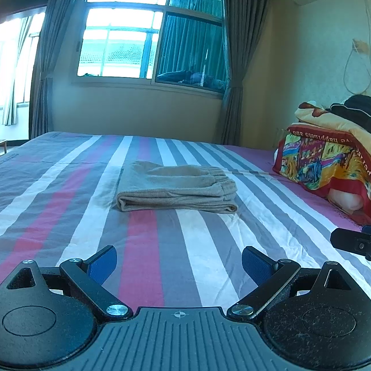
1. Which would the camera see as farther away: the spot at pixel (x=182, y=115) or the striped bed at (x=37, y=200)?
spot at pixel (x=182, y=115)
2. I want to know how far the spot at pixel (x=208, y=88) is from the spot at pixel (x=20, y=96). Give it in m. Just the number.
2.588
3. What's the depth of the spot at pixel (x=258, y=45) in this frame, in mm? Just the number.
1841
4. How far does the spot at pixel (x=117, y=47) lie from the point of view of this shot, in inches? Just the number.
70.7
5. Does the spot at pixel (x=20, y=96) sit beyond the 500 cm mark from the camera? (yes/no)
No
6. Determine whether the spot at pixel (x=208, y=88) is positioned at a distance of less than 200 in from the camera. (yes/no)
Yes
